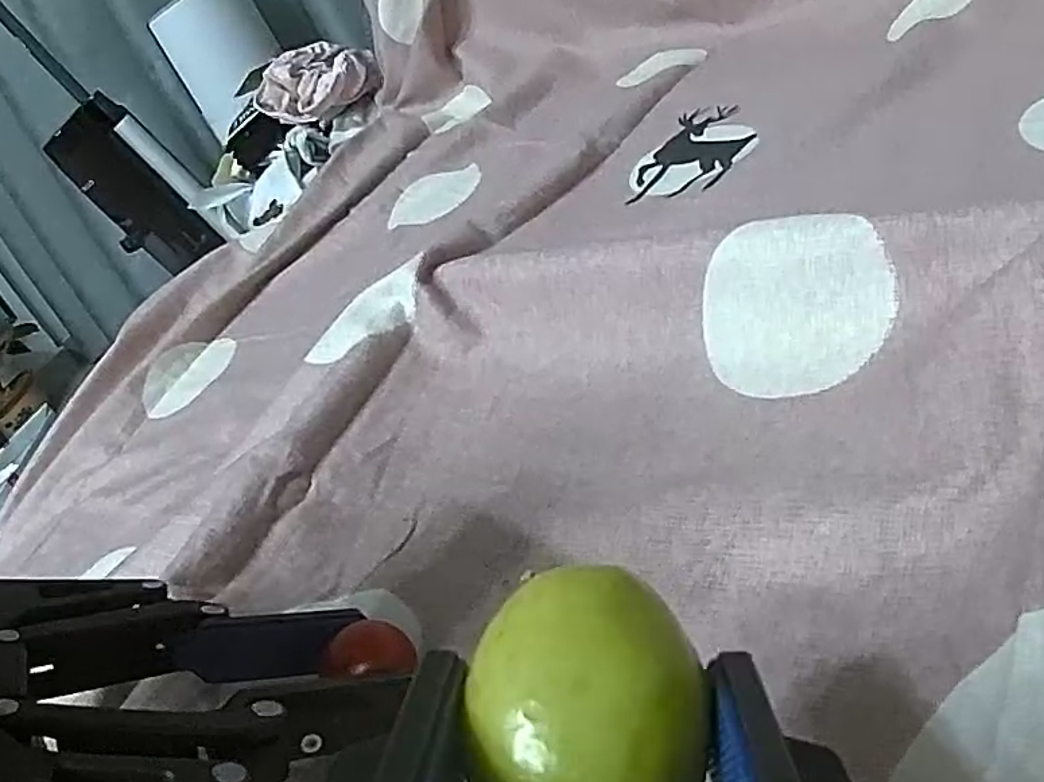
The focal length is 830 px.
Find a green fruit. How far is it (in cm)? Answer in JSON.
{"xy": [586, 697], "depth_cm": 10.0}
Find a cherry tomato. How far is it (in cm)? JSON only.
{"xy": [369, 649], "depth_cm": 20.8}
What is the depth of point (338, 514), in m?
0.29
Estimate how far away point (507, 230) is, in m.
0.39
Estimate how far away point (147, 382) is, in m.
0.47
